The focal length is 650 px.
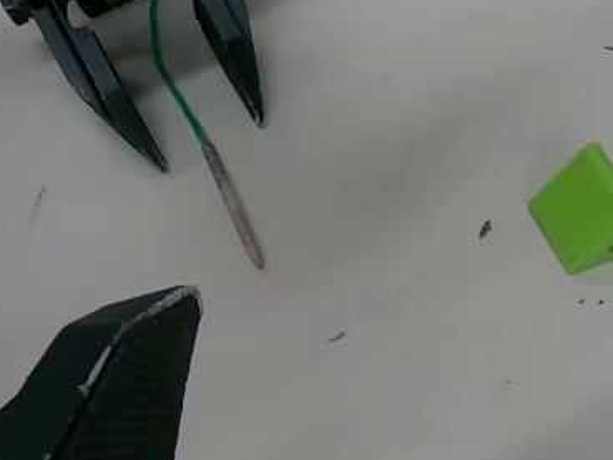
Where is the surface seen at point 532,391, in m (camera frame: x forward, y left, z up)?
(0.181, -0.065, -0.047)

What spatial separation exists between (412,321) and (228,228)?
7.0 centimetres

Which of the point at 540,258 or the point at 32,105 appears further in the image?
the point at 32,105

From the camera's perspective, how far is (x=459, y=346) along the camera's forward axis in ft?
0.630

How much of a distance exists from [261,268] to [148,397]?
13.2 centimetres

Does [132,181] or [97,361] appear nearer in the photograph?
[97,361]

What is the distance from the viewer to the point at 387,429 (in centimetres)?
18.0

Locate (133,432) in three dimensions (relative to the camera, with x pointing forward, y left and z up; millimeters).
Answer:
(75, 20, -23)

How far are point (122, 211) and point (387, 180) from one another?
9.2cm

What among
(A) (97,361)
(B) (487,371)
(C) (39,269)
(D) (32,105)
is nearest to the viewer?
(A) (97,361)

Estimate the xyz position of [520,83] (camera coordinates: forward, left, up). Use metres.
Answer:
(0.247, -0.083, 0.057)

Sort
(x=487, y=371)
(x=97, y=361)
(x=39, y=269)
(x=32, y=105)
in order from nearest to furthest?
(x=97, y=361) → (x=487, y=371) → (x=39, y=269) → (x=32, y=105)

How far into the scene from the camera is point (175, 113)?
0.250 metres

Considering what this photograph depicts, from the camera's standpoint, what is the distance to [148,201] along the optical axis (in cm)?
23.0

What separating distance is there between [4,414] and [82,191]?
0.180 meters

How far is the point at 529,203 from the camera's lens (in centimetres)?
21.6

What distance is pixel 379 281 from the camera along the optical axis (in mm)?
206

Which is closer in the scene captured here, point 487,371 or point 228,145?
point 487,371

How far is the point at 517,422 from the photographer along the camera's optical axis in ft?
0.579

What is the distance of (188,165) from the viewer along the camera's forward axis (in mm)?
237

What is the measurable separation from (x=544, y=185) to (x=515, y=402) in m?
0.080

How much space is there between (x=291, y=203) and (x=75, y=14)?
0.127 metres

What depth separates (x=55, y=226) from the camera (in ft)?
0.747
